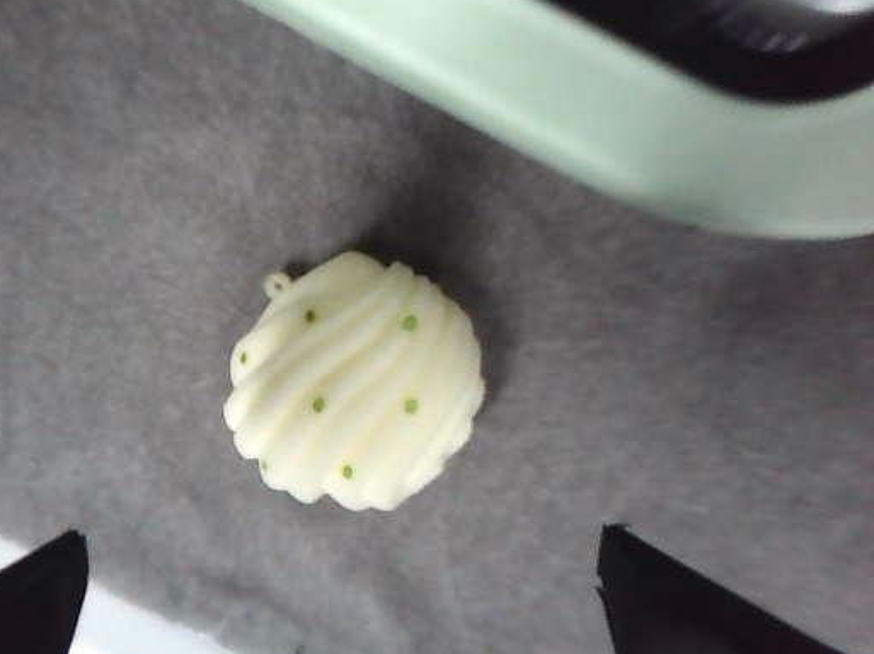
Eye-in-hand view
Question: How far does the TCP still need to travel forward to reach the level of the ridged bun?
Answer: about 1.6 in

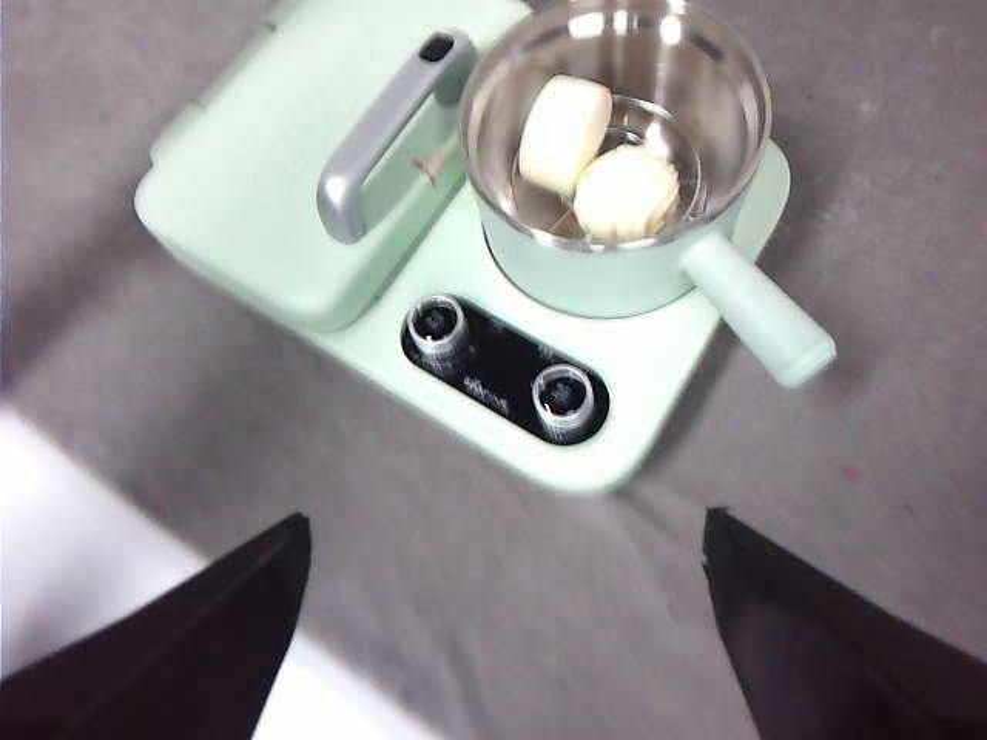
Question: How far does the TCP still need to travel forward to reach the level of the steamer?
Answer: about 9.5 in

